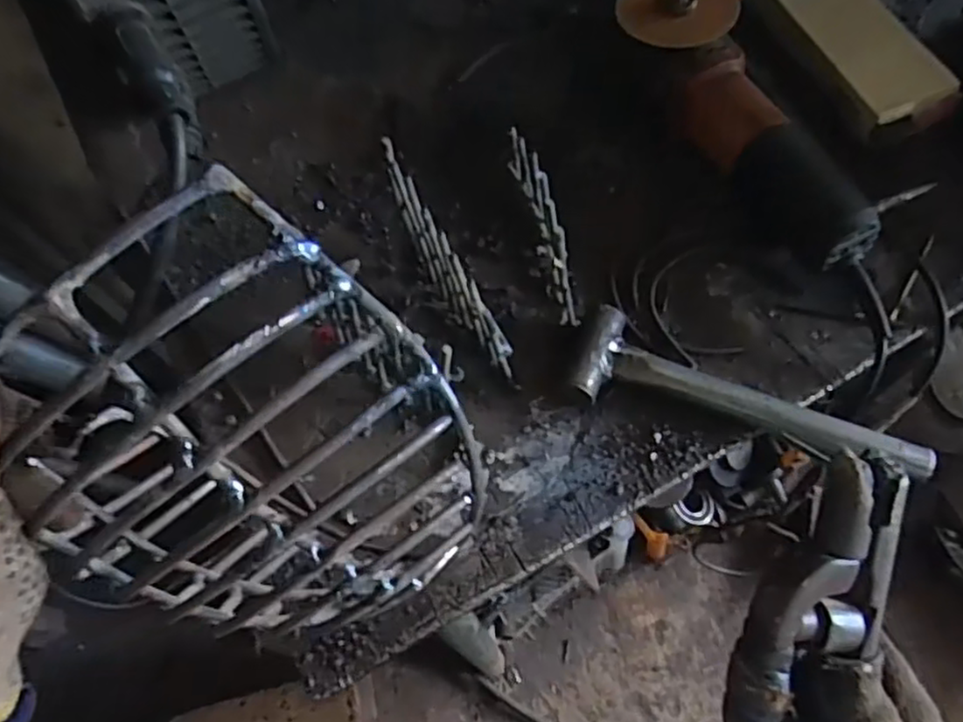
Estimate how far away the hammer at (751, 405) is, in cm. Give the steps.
Edge pixels: (583, 327), (926, 480)
Physical size parallel to the image plane ≈ 25.8 cm
Apparent size = √((926 - 583)² + (480 - 327)²) = 376 px
Focal length ≈ 690 px
Distance = focal length × physical size / apparent size = 690 × 25.8 / 376 = 47.3 cm
